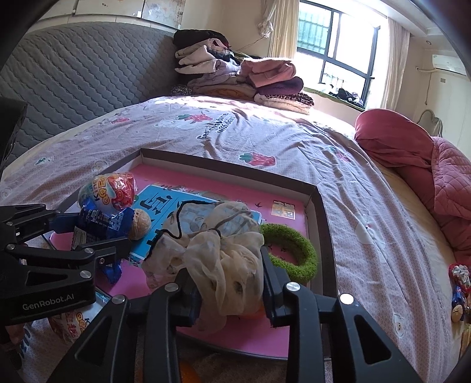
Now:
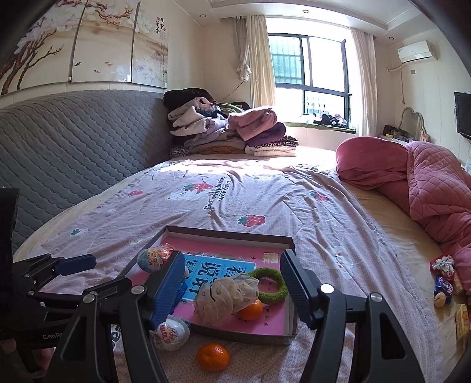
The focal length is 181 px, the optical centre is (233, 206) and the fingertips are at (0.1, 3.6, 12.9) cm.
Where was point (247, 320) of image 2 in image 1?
[240, 315]
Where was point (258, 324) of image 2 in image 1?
[260, 326]
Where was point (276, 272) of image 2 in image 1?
[297, 234]
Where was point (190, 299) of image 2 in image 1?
[143, 257]
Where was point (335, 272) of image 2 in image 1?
[369, 248]
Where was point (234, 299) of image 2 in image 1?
[225, 267]
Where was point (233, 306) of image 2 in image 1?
[223, 280]
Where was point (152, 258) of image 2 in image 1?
[100, 190]
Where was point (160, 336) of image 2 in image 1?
[66, 328]
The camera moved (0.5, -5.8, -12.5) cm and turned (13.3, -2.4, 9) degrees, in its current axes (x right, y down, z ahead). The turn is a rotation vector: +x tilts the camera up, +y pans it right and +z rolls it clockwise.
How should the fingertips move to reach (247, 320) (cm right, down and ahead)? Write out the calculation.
Match in image 1: (240, 315)
Lens distortion: too large to triangulate
Depth by eye ≈ 21.7 cm
Right of the camera ≈ 1.9 cm
Down from the camera ≈ 15.9 cm
Offset = (right, down, depth) − fingertips = (1.9, 15.9, 21.7) − (0.1, 3.6, 12.9) = (1.8, 12.3, 8.8) cm
Between the fingers? no
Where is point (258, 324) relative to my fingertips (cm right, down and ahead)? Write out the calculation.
Match in image 1: (260, 326)
Lens distortion: too large to triangulate
Depth by eye ≈ 21.9 cm
Right of the camera ≈ 3.6 cm
Down from the camera ≈ 16.9 cm
Offset = (right, down, depth) − fingertips = (3.6, 16.9, 21.9) − (0.1, 3.6, 12.9) = (3.5, 13.3, 9.0) cm
Between the fingers? no
